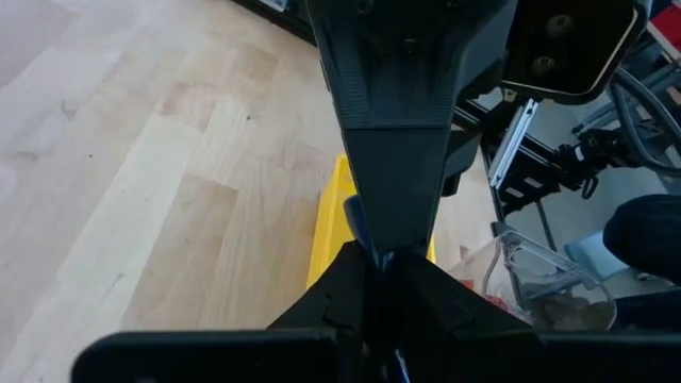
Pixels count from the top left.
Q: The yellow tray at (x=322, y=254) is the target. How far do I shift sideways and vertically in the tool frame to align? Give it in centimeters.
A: Left: 2.6 cm and down: 7.9 cm.
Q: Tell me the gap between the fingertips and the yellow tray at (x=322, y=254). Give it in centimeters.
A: Roughly 16.2 cm.
